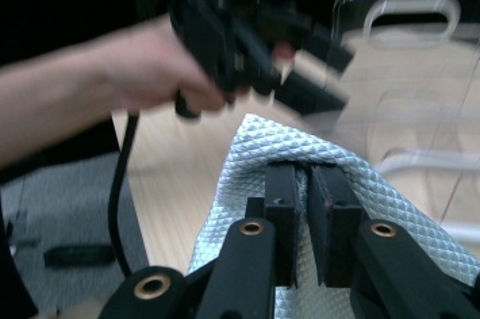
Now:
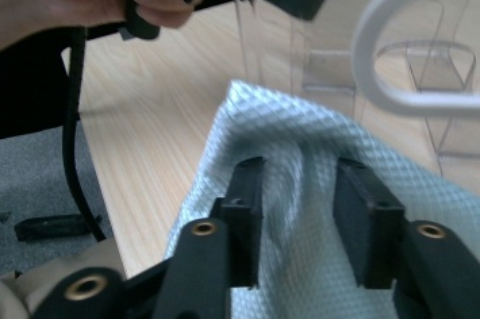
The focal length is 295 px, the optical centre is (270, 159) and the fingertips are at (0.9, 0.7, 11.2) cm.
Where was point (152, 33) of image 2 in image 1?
[193, 114]
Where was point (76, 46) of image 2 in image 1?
[132, 119]
